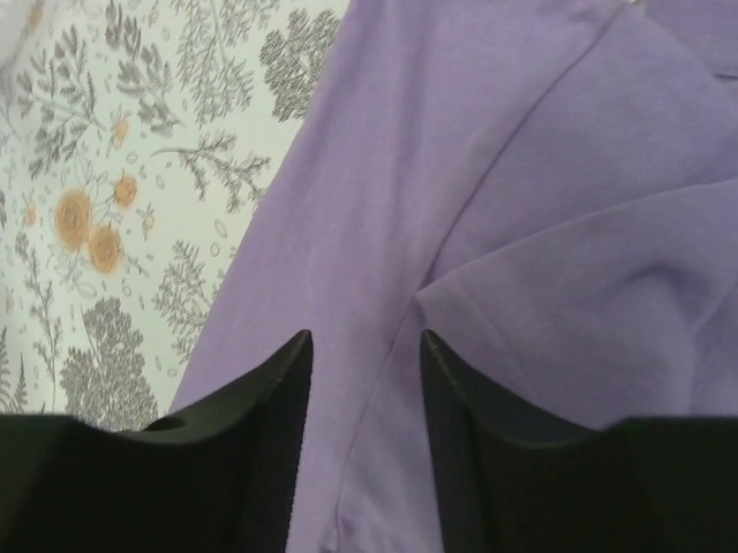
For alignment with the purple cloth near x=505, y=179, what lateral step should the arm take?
0.05 metres right
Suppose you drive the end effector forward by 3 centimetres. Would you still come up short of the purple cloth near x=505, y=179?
yep
